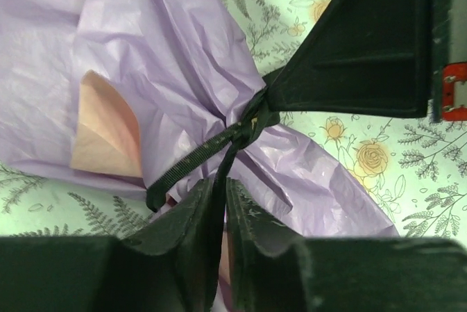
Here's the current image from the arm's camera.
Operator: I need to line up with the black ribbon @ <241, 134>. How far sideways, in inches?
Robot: right by 0.5 in
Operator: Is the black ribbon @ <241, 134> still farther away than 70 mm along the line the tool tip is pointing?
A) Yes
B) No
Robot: B) No
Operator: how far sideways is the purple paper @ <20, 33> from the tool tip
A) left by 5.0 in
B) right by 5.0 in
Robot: A) left by 5.0 in
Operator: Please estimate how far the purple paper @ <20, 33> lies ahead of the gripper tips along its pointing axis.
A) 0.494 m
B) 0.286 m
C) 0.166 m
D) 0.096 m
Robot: D) 0.096 m
